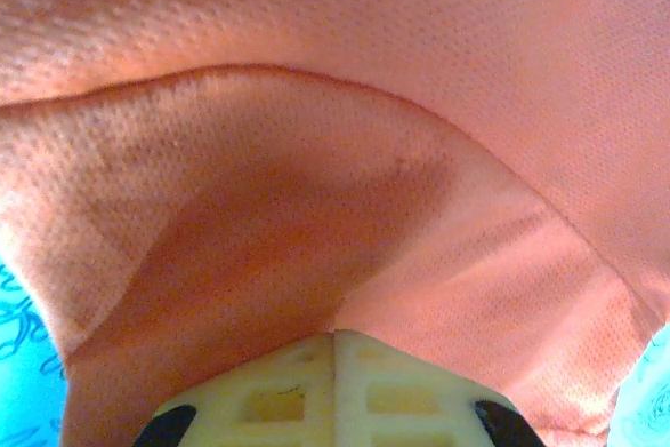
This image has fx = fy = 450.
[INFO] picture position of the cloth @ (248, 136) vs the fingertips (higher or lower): higher
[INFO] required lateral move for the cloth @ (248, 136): left
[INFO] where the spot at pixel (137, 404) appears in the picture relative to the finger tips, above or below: below
